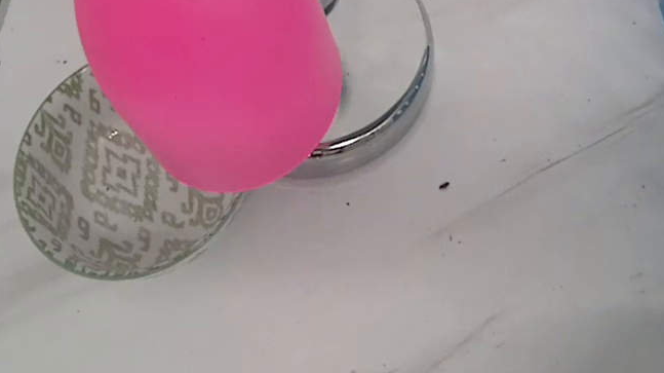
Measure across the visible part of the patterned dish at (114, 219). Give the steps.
True size ≈ 9.9 cm
Opposite edges: (26, 128), (185, 259)
Apparent size = √((185 − 26)² + (259 − 128)²) = 206 px
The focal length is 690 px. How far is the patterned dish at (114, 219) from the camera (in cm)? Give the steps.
Distance from the camera = focal length × true size / apparent size = 690 × 9.9 / 206 = 33.2 cm
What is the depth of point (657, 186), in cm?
36.4
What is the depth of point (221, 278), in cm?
35.3
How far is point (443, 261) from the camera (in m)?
0.35
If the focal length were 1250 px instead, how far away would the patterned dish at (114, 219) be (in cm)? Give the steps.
Distance from the camera = focal length × true size / apparent size = 1250 × 9.9 / 206 = 60.1 cm
